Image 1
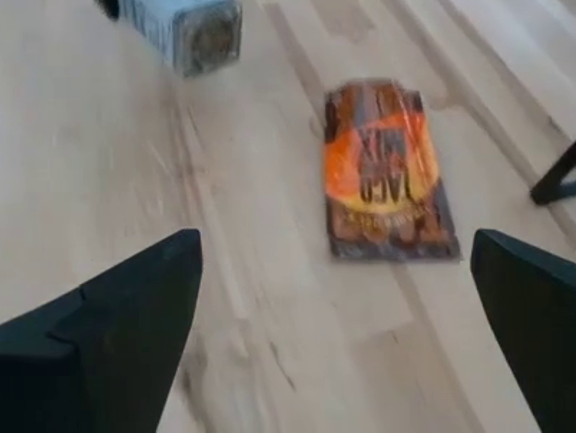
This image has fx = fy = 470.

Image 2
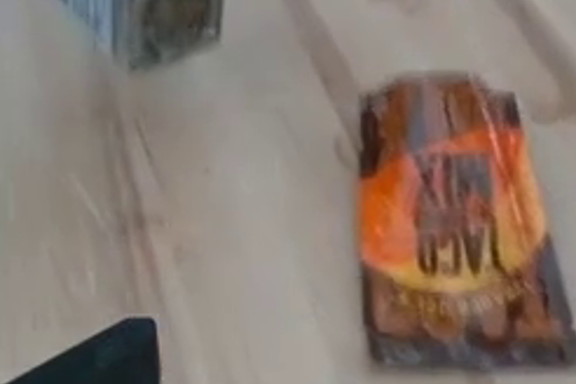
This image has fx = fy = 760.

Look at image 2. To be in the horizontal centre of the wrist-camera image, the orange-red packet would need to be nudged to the left.
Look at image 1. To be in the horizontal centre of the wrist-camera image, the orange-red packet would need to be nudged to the left.
